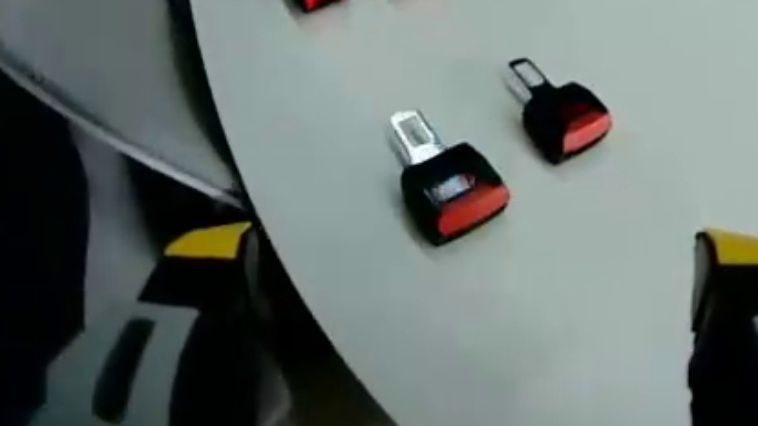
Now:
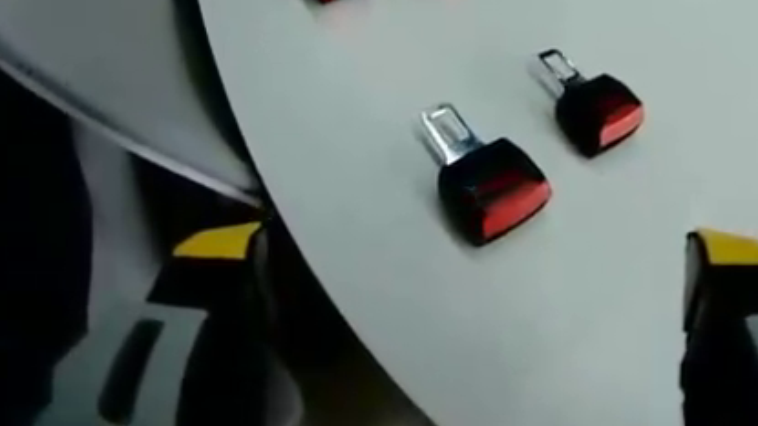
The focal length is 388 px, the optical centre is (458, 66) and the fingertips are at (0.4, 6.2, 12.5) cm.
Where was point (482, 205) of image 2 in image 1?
[439, 207]
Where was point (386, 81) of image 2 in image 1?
[361, 88]
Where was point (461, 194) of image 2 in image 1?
[420, 196]
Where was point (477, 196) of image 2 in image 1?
[434, 197]
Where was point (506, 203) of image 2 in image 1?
[463, 205]
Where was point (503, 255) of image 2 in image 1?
[461, 256]
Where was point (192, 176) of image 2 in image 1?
[183, 179]
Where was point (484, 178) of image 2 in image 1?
[441, 180]
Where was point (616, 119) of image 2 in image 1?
[581, 126]
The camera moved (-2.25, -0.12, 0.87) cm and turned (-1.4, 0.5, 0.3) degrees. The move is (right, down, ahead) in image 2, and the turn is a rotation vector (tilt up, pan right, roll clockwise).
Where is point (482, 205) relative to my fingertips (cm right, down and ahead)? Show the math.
Match in image 1: (439, 207)
Lens distortion: small
Without the rotation = (439, 207) rotated by (1.4, -0.5, -0.3) degrees = (436, 197)
Disparity in x = 436 - 482 = -46 px
Pixels from centre = 436 - 458 = -22 px
Depth = (focal length · move right - pixels from centre · move ahead) / disparity = (388 · (-2.25) - (-22) · 0.87) / (-46) = (-873 - (-19.14)) / (-46) = -853.86 / (-46) = 18.6 cm
Right of the camera ≈ 1.2 cm
Down from the camera ≈ 7.0 cm
Offset = (right, down, depth) - fingertips = (1.2, 7.0, 18.6) - (0.4, 6.2, 12.5) = (0.8, 0.8, 6.1) cm
Would closing now pinch that exact spot? no
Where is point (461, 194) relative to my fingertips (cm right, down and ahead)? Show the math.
Match in image 1: (420, 196)
Lens distortion: small
Without the rotation = (420, 196) rotated by (1.4, -0.5, -0.3) degrees = (418, 186)
Disparity in x = 418 - 461 = -43 px
Pixels from centre = 418 - 458 = -40 px
Depth = (focal length · move right - pixels from centre · move ahead) / disparity = (388 · (-2.25) - (-40) · 0.87) / (-43) = (-873 - (-34.8)) / (-43) = -838.2 / (-43) = 19.5 cm
Right of the camera ≈ 0.1 cm
Down from the camera ≈ 6.7 cm
Offset = (right, down, depth) - fingertips = (0.1, 6.7, 19.5) - (0.4, 6.2, 12.5) = (-0.3, 0.5, 7.0) cm
Would closing now pinch that exact spot? no
